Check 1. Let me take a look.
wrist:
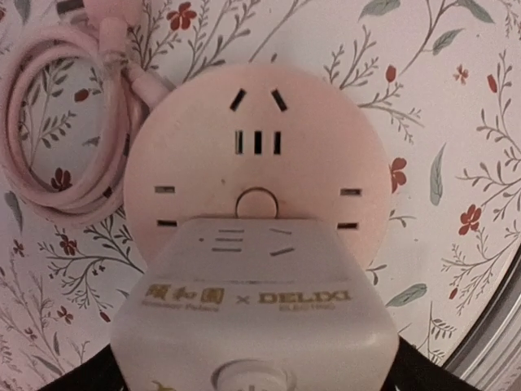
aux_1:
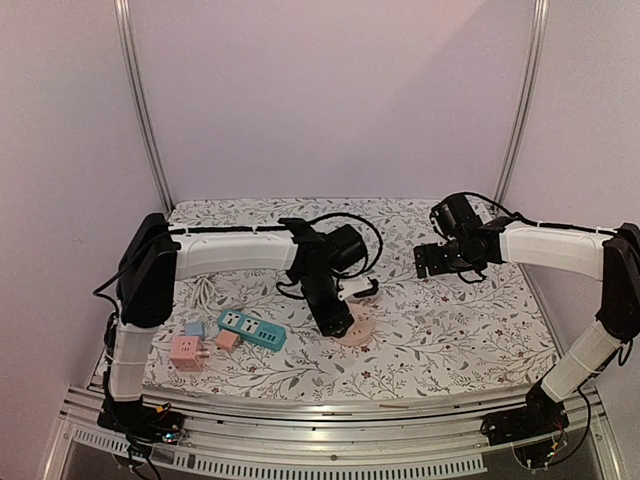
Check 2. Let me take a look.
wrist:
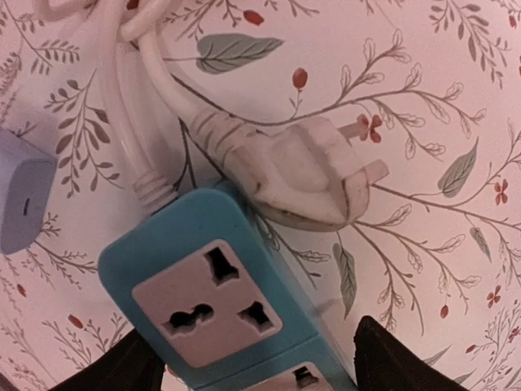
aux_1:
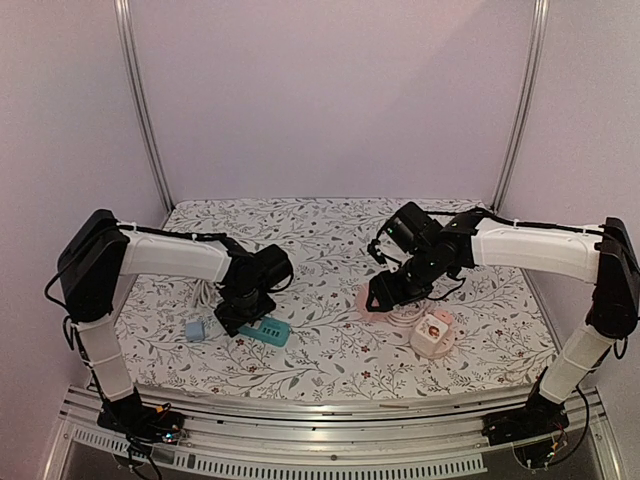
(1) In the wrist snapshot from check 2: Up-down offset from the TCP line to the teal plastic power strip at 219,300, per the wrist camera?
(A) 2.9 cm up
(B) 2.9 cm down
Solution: A
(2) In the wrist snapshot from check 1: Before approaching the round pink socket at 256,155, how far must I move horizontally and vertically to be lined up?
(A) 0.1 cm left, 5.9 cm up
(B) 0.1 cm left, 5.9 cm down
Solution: A
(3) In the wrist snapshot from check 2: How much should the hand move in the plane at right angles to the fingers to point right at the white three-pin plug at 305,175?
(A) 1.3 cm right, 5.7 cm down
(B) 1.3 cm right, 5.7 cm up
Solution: B
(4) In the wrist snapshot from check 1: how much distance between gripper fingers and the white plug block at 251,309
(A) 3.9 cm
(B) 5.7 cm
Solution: B
